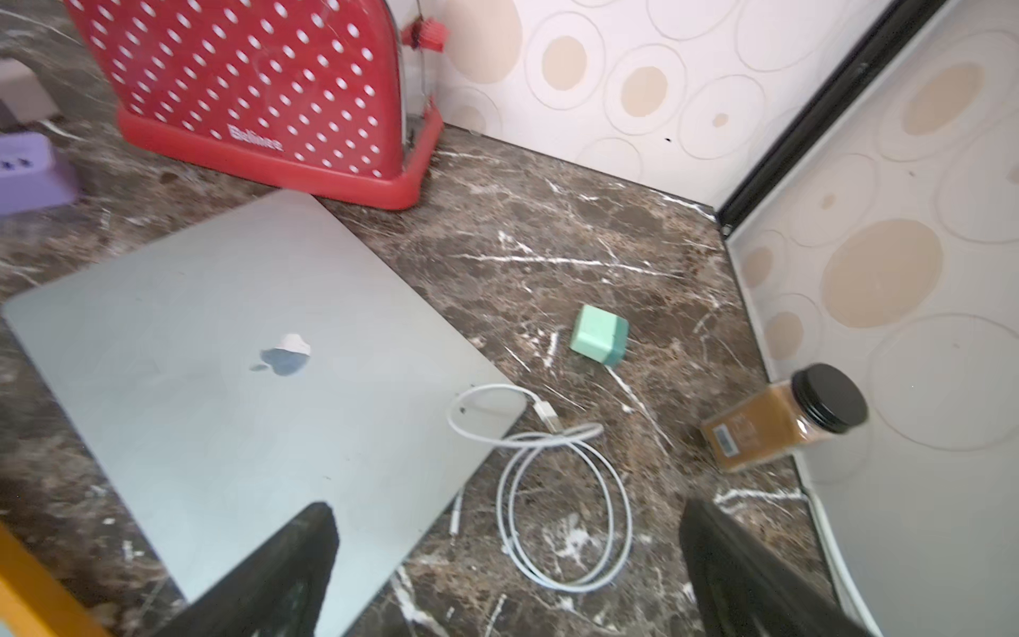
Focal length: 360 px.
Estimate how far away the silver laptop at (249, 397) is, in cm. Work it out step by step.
True size ≈ 30.4 cm
Endpoints: (102, 261), (412, 549)
Size in pixels = √((412 - 102)² + (549 - 261)²) = 423 px
Distance from the camera = focal length × true size / size in pixels = 360 × 30.4 / 423 = 25.9 cm
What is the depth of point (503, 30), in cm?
45.2
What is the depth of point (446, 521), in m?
0.239
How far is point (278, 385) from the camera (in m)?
0.249
